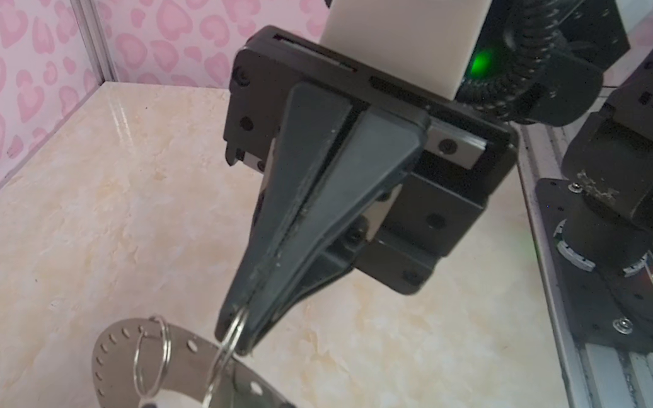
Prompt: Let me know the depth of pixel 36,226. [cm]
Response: 50.2

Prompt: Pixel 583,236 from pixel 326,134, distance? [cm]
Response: 41.5

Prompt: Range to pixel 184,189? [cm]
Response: 56.6

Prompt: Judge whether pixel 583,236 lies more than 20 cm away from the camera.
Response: Yes.

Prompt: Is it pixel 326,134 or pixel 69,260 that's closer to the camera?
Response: pixel 326,134

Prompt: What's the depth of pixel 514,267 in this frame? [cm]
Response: 50.4

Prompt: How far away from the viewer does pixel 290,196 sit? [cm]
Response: 12.8

